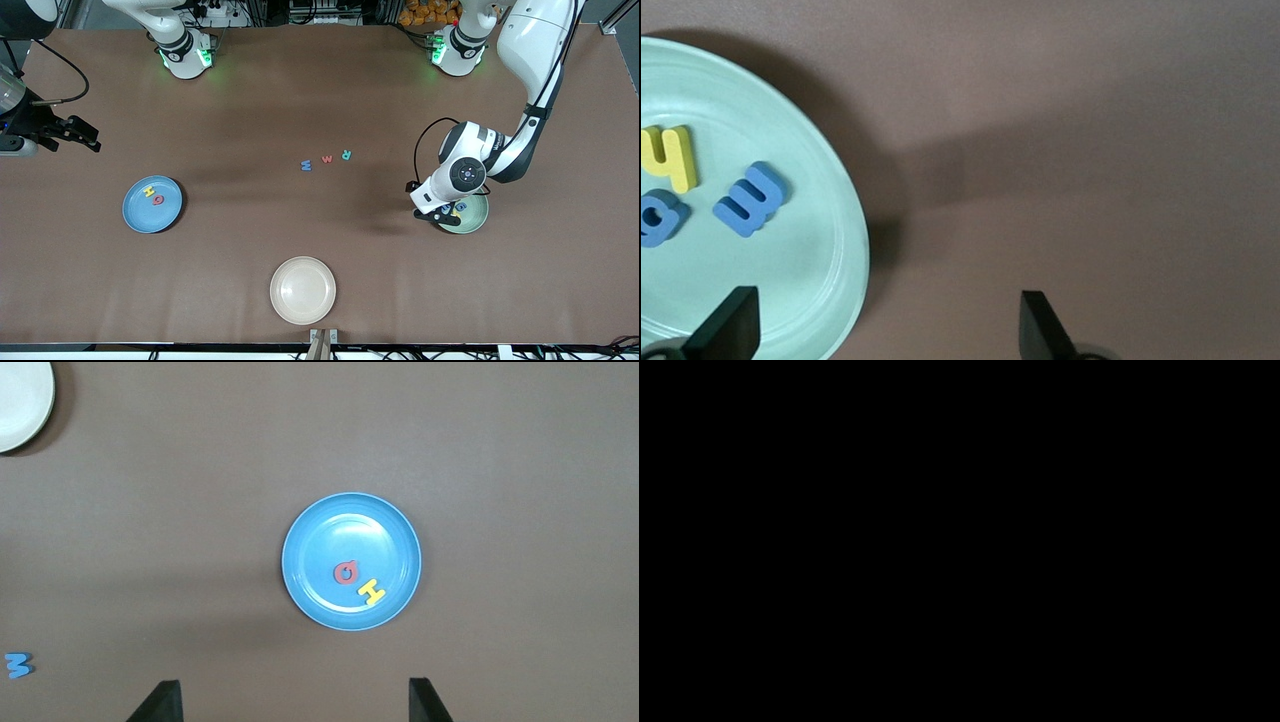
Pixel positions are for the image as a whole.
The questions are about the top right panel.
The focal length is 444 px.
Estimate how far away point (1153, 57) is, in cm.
20.2
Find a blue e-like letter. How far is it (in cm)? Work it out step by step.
Location: (750, 199)
Edges: (734, 183), (770, 216)
Apparent size = sqrt((770 - 734)**2 + (216 - 183)**2) = 49 px
Physical size ~ 2.4 cm
Distance = focal length * physical size / apparent size = 444 * 2.4 / 49 = 21.7 cm
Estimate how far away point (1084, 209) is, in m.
0.23
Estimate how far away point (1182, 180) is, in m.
0.22
